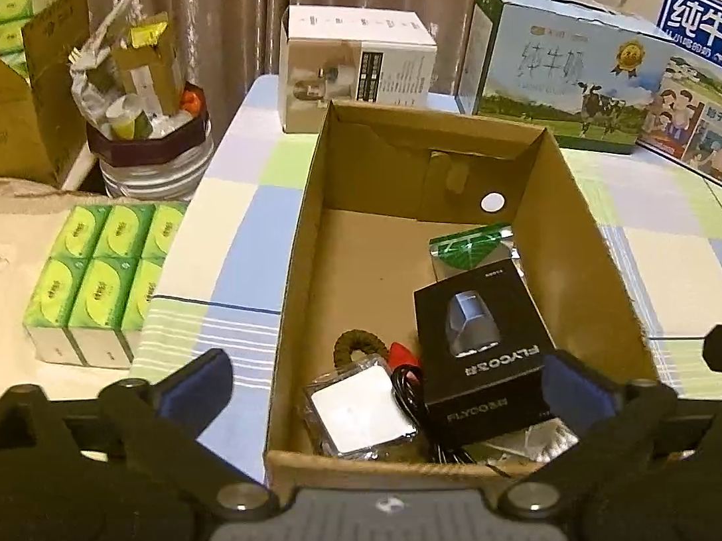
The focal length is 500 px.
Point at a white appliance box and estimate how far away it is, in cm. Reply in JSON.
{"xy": [356, 69], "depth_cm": 57.0}
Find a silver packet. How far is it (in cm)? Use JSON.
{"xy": [359, 411], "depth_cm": 30.5}
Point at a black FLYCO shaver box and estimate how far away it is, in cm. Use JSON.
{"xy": [482, 351], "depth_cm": 27.9}
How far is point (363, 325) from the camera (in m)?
0.41
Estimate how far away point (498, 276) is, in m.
0.34
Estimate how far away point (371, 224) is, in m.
0.51
